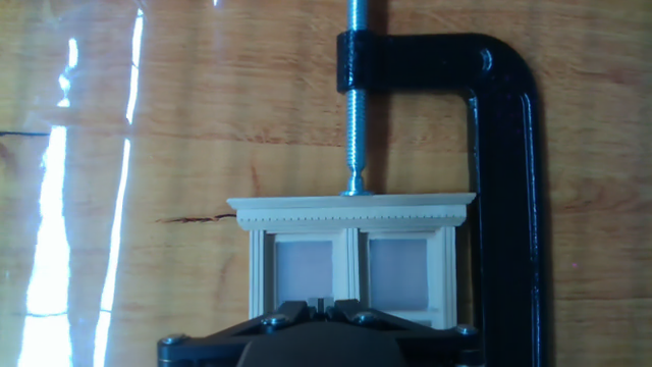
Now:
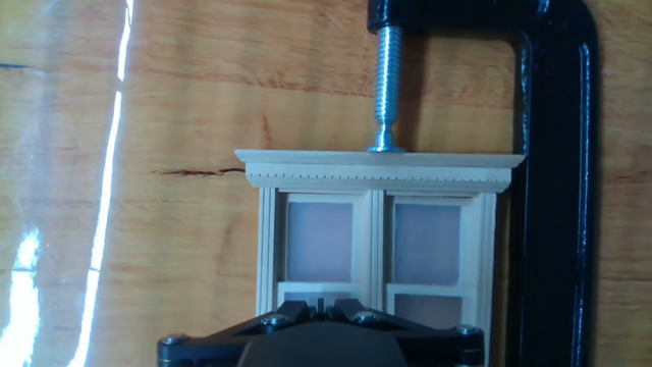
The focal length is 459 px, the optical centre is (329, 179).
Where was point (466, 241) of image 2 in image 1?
[433, 270]
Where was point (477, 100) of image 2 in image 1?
[436, 146]
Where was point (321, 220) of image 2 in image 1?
[305, 257]
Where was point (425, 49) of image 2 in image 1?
[389, 104]
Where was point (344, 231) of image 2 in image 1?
[326, 266]
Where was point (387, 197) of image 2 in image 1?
[361, 234]
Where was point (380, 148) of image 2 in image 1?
[352, 192]
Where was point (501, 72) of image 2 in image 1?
[455, 121]
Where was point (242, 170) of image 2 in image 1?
[235, 216]
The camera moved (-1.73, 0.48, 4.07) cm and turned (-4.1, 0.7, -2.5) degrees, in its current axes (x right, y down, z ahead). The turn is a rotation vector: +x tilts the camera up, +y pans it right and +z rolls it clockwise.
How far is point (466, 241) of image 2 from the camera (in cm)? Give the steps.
In image 1: (433, 270)
Lens distortion: small
Without the rotation = (433, 270) rotated by (4.1, -0.7, 2.5) degrees = (423, 240)
Disparity in x = 423 - 466 = -43 px
Pixels from centre = 423 - 329 = 94 px
Depth = (focal length * move right - pixels from centre * move ahead) / disparity = (459 * (-1.73) - 94 * 4.07) / (-43) = (-794.07 - 382.58) / (-43) = -1176.65 / (-43) = 27.4 cm
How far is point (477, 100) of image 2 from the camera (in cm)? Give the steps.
In image 1: (436, 146)
Lens distortion: small
Without the rotation = (436, 146) rotated by (4.1, -0.7, 2.5) degrees = (433, 118)
Disparity in x = 433 - 477 = -44 px
Pixels from centre = 433 - 329 = 104 px
Depth = (focal length * move right - pixels from centre * move ahead) / disparity = (459 * (-1.73) - 104 * 4.07) / (-44) = (-794.07 - 423.28) / (-44) = -1217.35 / (-44) = 27.7 cm
